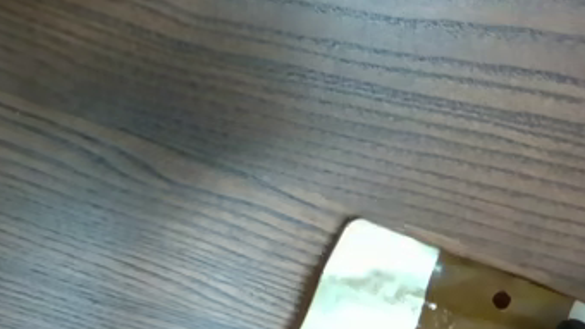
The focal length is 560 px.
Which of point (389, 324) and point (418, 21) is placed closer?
point (418, 21)

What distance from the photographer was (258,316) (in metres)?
0.25

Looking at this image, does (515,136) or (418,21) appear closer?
(418,21)

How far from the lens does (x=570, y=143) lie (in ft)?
0.77

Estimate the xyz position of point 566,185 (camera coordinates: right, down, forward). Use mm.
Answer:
(112, 8, 241)

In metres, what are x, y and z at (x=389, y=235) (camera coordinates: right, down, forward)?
(0.039, 0.029, 0.236)

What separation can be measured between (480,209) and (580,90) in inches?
2.35

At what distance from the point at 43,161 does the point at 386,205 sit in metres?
0.14

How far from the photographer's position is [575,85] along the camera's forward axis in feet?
0.73

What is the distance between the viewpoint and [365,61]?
0.21 metres

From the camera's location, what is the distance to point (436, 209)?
0.781ft

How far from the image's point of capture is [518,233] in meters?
0.25

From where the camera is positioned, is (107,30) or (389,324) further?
(389,324)

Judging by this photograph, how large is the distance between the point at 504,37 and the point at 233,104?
104 mm

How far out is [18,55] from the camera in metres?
0.19

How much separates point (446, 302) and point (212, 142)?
0.12m

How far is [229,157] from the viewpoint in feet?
0.72

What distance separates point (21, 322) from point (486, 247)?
0.671ft

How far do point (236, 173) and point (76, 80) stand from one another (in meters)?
0.07

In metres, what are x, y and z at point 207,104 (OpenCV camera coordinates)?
(-0.033, -0.023, 0.209)

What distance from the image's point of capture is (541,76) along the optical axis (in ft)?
0.72
